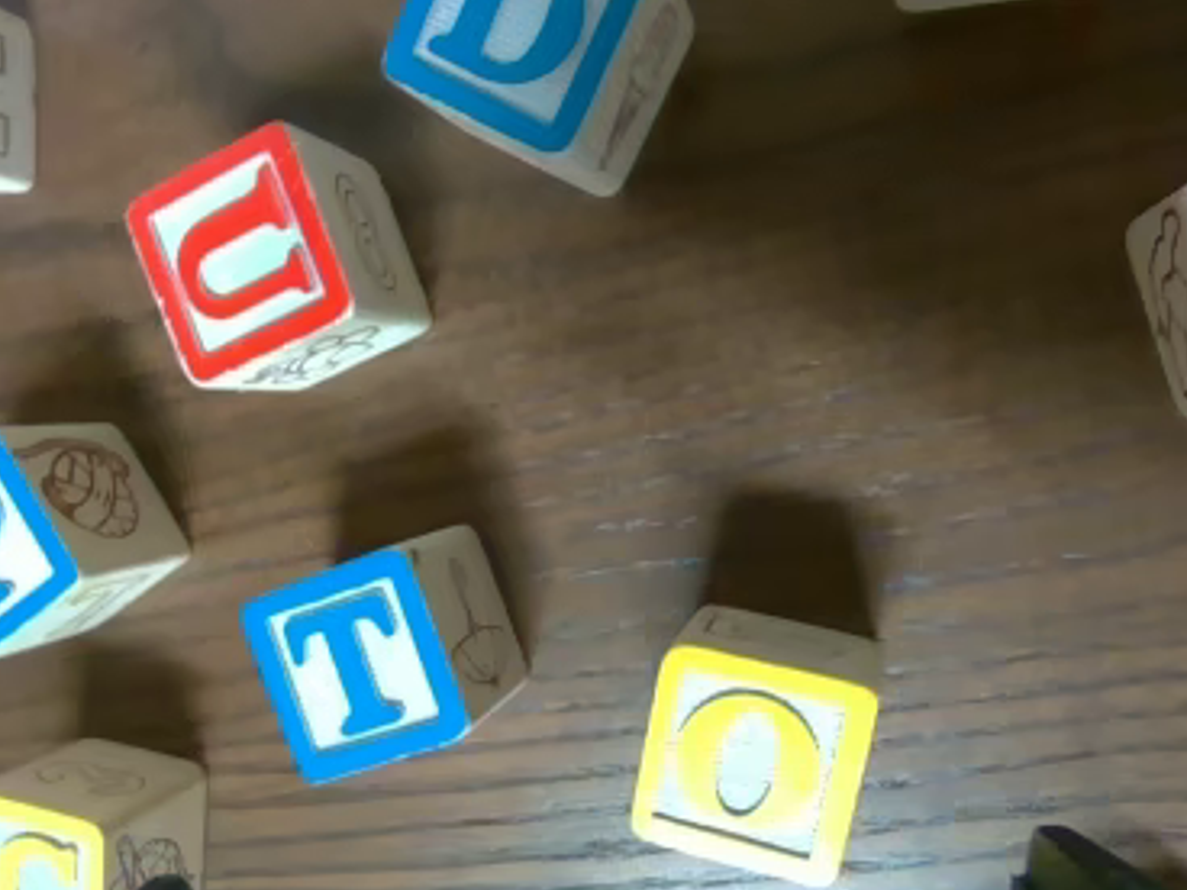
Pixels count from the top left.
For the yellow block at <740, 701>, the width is 2.9 cm.
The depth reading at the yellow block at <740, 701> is 14.2 cm.
